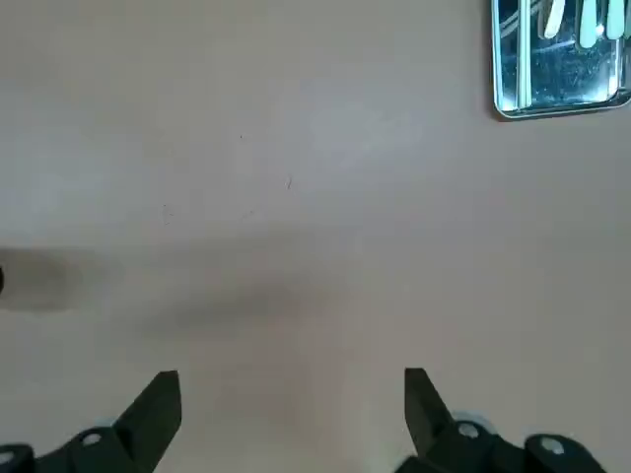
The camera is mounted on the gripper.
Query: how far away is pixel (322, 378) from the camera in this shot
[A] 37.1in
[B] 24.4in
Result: [B] 24.4in
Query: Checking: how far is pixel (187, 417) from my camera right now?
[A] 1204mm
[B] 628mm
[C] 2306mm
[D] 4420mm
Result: [B] 628mm
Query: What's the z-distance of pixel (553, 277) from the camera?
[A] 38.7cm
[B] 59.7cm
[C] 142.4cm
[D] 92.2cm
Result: [B] 59.7cm
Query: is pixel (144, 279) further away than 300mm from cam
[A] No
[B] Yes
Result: [B] Yes
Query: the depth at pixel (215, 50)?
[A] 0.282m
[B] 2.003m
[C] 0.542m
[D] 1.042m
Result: [C] 0.542m
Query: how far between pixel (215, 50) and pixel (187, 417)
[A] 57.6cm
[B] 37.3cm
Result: [A] 57.6cm
